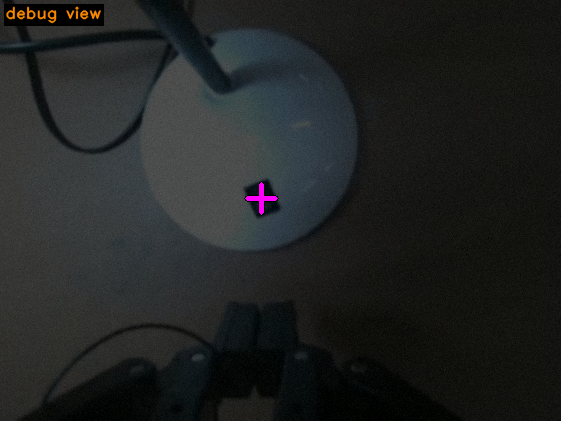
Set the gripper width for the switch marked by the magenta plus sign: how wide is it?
1.5 centimetres
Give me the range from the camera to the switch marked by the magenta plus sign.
19.9 centimetres
